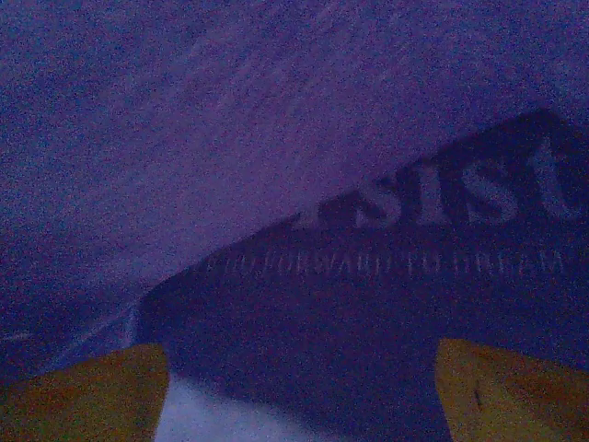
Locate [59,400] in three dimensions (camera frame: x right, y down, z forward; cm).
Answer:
(-4.6, 3.5, 6.9)

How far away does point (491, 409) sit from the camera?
70 mm

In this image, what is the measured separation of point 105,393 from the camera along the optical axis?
0.068 m

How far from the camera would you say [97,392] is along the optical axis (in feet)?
0.219

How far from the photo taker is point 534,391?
0.220 ft

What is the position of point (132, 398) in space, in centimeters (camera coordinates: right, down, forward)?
(-3.6, 3.8, 7.7)

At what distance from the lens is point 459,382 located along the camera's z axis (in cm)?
8.3

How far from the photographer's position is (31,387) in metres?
0.069

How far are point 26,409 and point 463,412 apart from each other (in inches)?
3.53

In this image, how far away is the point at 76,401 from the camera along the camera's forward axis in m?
0.064

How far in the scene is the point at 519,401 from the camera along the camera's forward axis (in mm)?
62

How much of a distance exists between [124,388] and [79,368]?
11 millimetres

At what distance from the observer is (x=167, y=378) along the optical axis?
0.321 feet

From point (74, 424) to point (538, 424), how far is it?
0.248 ft

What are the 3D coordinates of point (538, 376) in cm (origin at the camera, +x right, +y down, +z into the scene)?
(4.8, 3.1, 7.1)
